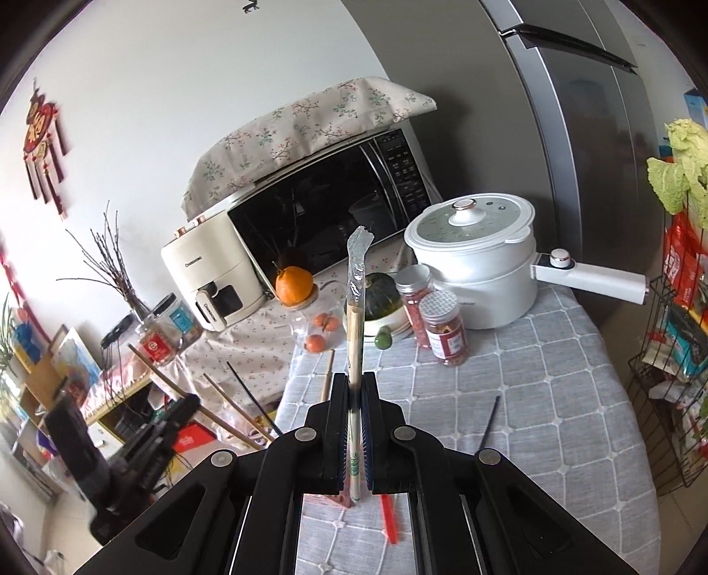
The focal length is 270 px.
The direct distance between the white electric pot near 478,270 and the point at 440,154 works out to 582 millimetres.
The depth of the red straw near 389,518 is 265 millimetres.
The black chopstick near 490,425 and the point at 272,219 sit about 566 millimetres from each other.
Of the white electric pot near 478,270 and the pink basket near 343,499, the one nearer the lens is the pink basket.
